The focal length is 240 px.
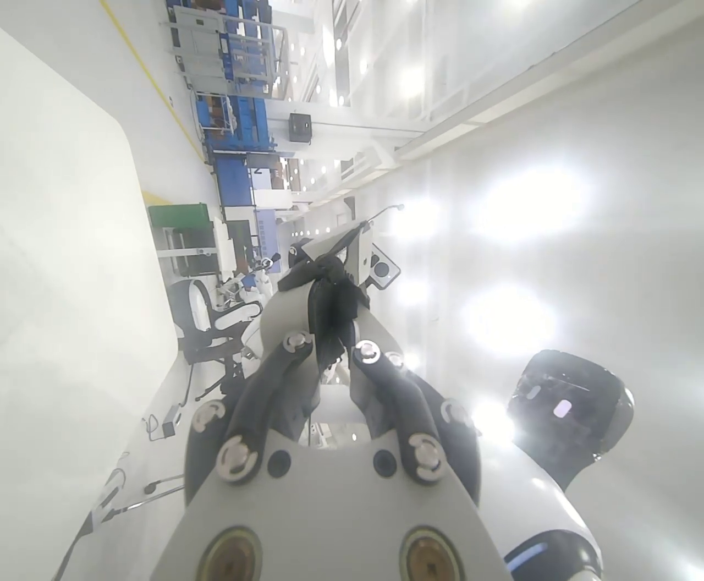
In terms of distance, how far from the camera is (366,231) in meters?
0.167

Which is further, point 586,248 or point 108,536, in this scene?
point 586,248

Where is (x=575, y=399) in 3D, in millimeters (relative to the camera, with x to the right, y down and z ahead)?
(446, 209, 462)

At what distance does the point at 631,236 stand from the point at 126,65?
5.578 m

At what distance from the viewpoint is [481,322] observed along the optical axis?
4.332 m

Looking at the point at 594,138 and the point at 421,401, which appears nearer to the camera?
the point at 421,401

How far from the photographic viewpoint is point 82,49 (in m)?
1.611

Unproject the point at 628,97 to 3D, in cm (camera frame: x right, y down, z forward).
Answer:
(334.8, -220.6, 282.9)

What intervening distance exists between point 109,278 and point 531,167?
4.920 metres

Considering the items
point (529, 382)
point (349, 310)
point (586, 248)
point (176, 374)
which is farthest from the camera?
point (586, 248)

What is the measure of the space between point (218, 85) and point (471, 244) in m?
5.394

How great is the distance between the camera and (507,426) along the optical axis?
0.507 m

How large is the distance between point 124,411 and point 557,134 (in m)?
5.068

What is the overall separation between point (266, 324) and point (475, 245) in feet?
16.320

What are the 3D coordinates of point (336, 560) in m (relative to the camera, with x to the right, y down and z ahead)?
(0.000, 0.051, 0.046)

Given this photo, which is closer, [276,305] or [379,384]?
[379,384]

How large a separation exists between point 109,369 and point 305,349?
1.632 ft

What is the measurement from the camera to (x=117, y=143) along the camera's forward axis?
0.529m

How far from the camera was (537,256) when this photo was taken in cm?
364.4

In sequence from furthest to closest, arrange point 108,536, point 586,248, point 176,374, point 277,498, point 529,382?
point 586,248
point 176,374
point 108,536
point 529,382
point 277,498

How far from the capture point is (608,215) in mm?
3028

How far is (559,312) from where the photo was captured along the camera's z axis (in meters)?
3.466

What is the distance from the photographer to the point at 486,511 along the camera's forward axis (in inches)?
12.72
